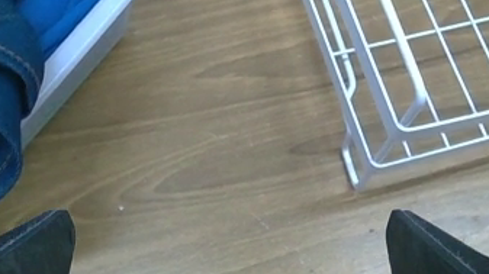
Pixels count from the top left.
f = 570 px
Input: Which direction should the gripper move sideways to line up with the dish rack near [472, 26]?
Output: right
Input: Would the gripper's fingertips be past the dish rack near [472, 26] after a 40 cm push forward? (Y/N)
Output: Y
